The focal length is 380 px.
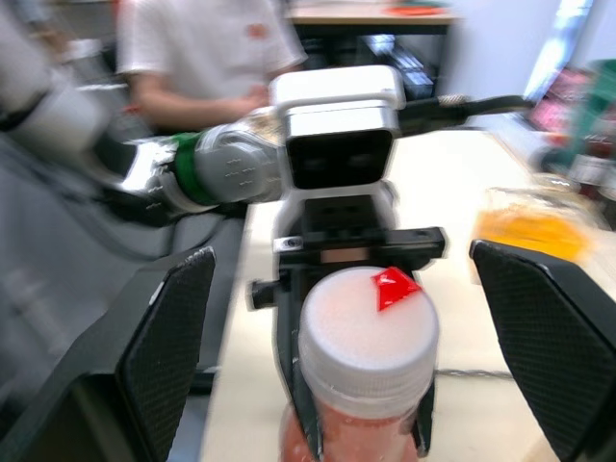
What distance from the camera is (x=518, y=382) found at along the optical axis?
8.3 cm

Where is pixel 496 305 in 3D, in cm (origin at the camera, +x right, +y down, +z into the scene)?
(4.6, 1.9, 9.1)

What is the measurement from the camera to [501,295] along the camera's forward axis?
8.8 centimetres

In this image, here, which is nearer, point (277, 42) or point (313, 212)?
point (313, 212)

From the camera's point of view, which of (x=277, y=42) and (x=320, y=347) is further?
(x=277, y=42)

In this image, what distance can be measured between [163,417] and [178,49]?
98.6cm

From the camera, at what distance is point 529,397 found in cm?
7.9

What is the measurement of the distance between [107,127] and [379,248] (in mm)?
247

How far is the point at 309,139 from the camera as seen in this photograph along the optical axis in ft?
0.41

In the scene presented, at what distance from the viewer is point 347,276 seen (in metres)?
0.11

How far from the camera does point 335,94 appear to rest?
13.1cm

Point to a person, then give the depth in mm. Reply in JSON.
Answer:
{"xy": [207, 58], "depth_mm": 923}

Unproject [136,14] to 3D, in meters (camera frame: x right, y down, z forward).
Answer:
(-0.386, -0.478, 0.839)

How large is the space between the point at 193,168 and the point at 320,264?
174 millimetres

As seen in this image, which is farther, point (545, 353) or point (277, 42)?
point (277, 42)

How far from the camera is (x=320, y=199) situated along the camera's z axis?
16.1 cm

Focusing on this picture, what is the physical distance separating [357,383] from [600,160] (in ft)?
1.68

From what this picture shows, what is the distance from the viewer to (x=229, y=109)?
856 millimetres
